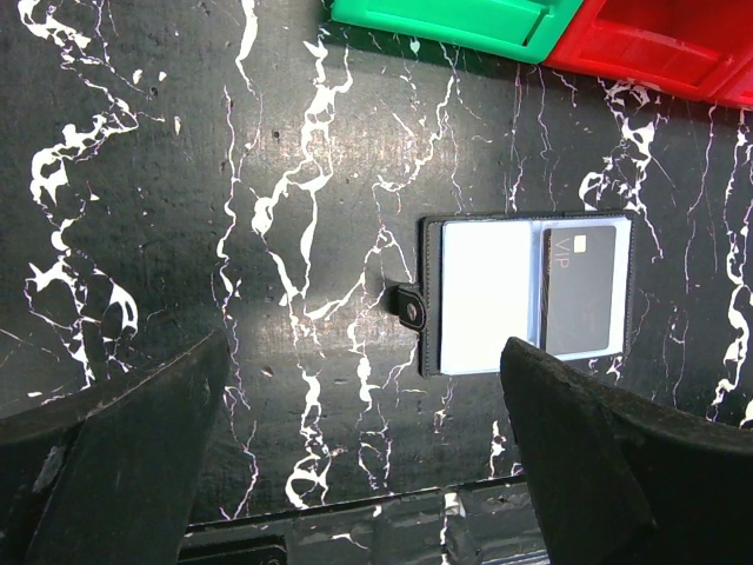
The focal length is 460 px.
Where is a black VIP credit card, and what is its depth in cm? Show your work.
Position in the image: (579, 253)
Edges: (575, 352), (580, 227)
Size in the image = √((580 − 575)² + (352 − 227)²) = 125 px
Actual size ≈ 8.4 cm
Distance = focal length × actual size ÷ size in the image = 460 × 8.4 ÷ 125 = 30.9 cm
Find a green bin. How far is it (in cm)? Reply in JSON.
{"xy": [521, 30], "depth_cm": 23.8}
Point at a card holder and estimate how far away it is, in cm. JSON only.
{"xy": [545, 281], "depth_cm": 29.8}
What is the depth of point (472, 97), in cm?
27.7
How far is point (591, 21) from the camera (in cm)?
23.4
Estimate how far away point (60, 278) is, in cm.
23.6
